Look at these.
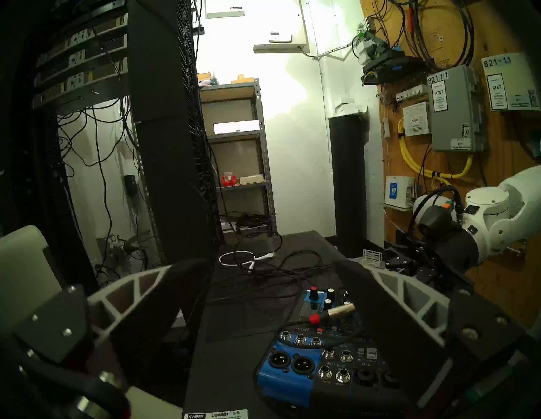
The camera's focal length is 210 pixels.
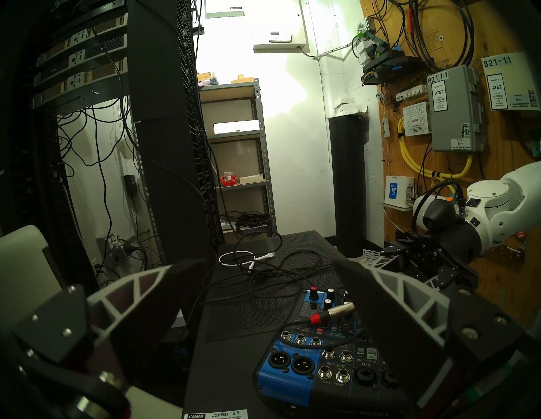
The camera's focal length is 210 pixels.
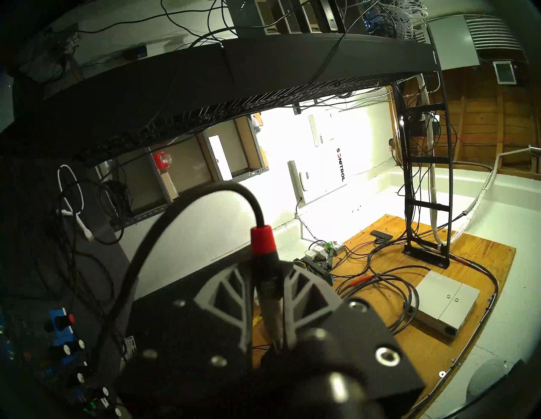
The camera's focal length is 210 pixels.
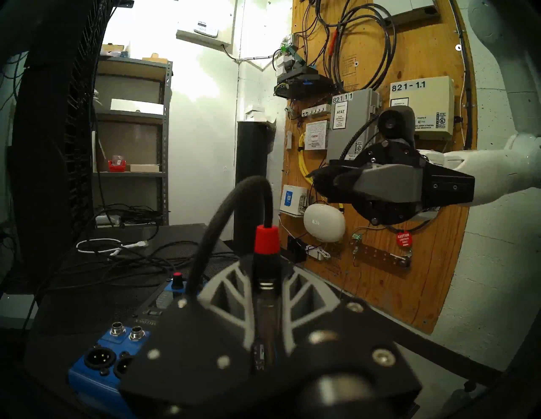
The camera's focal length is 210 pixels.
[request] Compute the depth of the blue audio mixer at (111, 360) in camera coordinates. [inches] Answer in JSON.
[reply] {"estimate_in": 4.2}
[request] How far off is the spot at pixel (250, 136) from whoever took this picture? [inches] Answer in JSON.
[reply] {"estimate_in": 65.8}
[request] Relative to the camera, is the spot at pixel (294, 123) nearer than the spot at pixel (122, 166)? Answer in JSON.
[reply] {"estimate": false}
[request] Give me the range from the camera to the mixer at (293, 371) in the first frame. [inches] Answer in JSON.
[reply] {"estimate_in": 6.9}
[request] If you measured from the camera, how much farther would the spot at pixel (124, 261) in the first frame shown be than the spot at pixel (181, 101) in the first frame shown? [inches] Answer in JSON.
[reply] {"estimate_in": 31.5}
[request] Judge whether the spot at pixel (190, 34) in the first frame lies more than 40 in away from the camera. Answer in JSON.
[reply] {"estimate": false}
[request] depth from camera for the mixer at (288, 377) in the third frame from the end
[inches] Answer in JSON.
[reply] {"estimate_in": 6.7}
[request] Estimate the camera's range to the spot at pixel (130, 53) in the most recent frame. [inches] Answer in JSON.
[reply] {"estimate_in": 49.9}
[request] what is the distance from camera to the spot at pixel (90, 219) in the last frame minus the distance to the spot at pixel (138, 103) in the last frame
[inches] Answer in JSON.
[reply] {"estimate_in": -24.5}
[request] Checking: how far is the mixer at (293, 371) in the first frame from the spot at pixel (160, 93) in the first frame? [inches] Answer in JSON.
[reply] {"estimate_in": 24.0}
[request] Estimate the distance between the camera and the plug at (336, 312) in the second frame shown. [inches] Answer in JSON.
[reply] {"estimate_in": 9.7}
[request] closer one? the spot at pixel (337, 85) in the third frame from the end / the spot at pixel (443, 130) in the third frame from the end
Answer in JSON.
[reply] {"estimate": "spot at pixel (443, 130) in the third frame from the end"}
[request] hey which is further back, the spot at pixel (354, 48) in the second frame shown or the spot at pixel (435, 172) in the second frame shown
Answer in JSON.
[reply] {"estimate": "spot at pixel (354, 48) in the second frame shown"}
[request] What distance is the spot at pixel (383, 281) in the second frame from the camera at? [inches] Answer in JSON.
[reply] {"estimate_in": 3.1}
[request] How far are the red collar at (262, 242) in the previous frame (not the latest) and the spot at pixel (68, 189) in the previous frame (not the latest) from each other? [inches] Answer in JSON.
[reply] {"estimate_in": 16.7}
